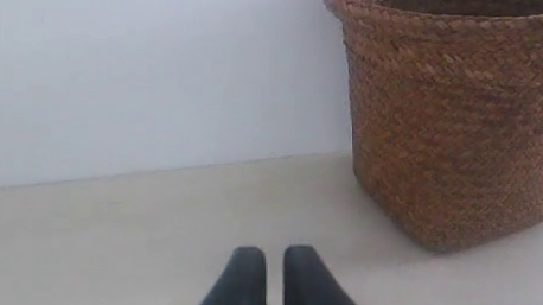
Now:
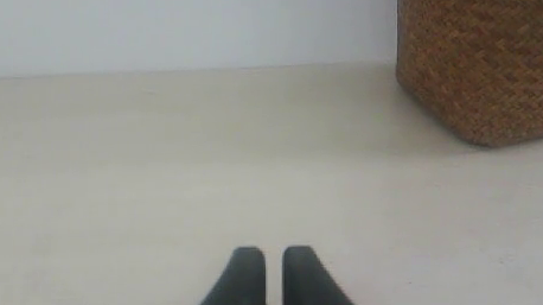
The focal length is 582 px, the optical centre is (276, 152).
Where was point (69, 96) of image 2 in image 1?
[31, 212]
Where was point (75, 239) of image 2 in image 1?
out of view
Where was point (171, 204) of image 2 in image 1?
out of view
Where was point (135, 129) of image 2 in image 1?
[100, 250]
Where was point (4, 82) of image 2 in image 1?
out of view
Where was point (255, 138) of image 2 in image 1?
[220, 254]
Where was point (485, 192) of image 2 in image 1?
out of view
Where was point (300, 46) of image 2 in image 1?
[260, 144]
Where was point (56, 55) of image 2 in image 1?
[17, 167]
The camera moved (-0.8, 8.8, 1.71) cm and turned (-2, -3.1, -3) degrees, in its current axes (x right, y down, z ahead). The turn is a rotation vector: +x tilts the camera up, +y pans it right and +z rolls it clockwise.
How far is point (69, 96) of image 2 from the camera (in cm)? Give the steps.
Same point in image 1: (31, 212)
Lens distortion: small
Corrected for the turn = (31, 212) rotated by (2, 3.1, 3) degrees = (66, 179)
Shift in y = 179 - 96 = 83 px
Pixels from centre = 179 - 152 = 27 px
Depth = (focal length * move down - pixels from centre * move ahead) / shift = (582 * 8.8 - 27 * 1.71) / 83 = (5121.6 - 46.17) / 83 = 5075.43 / 83 = 61.1 cm
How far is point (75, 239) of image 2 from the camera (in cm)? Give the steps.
Same point in image 1: out of view, so can't triangulate
Depth by eye: about 42.2 cm
